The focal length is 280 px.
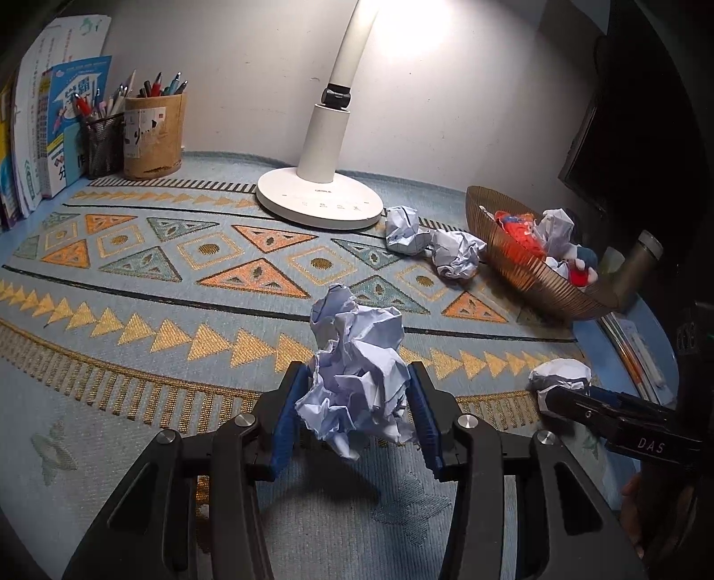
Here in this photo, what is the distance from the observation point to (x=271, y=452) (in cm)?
6.4

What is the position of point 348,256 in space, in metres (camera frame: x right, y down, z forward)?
(-0.005, -0.039, 0.256)

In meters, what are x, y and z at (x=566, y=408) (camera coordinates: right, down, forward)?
(0.147, 0.077, 0.135)

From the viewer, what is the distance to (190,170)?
0.318m

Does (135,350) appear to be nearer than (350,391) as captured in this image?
No

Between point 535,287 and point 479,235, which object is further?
point 479,235

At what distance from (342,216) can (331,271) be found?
78 mm

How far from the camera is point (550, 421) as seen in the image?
0.553ft

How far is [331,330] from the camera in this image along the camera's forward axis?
12.4cm

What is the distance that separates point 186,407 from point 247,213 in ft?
0.698

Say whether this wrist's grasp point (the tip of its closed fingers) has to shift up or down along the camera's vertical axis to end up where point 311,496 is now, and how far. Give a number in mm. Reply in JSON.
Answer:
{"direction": "down", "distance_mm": 59}

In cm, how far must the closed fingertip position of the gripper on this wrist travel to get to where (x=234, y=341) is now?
7.8

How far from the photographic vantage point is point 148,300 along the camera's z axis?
0.154 meters

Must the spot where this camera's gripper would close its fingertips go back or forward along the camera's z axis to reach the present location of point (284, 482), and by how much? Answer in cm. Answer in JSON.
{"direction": "back", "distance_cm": 2.4}

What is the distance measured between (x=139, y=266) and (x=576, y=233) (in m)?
0.718

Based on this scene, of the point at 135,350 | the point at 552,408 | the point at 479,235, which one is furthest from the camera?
the point at 479,235

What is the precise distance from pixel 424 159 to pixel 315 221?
249 millimetres

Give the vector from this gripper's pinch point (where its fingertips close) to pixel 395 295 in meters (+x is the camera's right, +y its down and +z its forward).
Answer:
(0.036, -0.037, 0.102)

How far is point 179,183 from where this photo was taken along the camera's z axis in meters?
0.285

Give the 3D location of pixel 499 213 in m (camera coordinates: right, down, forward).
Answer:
(0.186, -0.107, 0.303)

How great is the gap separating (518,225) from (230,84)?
0.439m

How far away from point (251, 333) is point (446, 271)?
0.636 ft

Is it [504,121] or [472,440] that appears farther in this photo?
[504,121]

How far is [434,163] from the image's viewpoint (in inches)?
15.77

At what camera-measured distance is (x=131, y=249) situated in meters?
0.181

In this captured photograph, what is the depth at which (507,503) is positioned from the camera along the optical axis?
0.373 feet

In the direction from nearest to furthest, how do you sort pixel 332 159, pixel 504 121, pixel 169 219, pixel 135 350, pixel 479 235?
pixel 135 350, pixel 169 219, pixel 479 235, pixel 332 159, pixel 504 121
